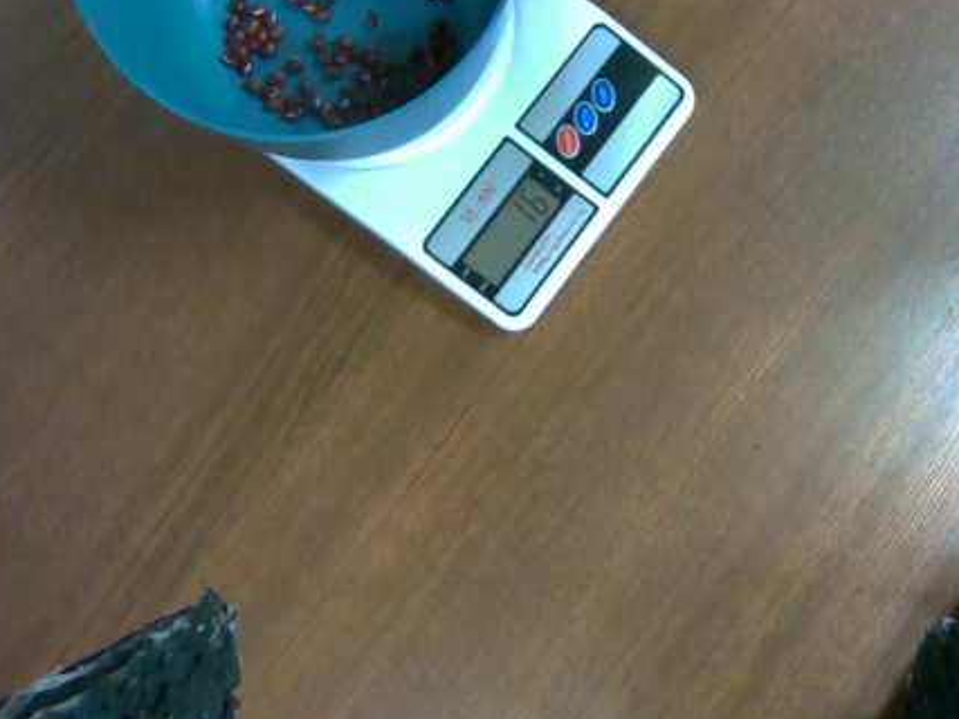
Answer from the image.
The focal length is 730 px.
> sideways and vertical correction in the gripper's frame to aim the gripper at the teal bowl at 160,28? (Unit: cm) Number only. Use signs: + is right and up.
-17.5, +7.7
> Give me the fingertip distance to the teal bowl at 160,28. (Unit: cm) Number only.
32.3
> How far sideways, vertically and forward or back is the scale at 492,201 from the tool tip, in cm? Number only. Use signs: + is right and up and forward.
-4.5, +0.3, +27.9
